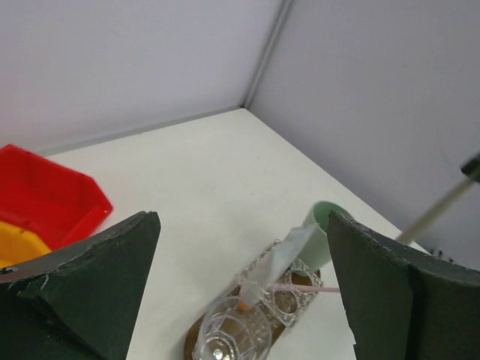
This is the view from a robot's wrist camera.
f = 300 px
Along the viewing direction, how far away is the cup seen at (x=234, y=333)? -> 15.6 inches.
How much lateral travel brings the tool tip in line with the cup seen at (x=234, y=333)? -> 0.3 inches to the left.
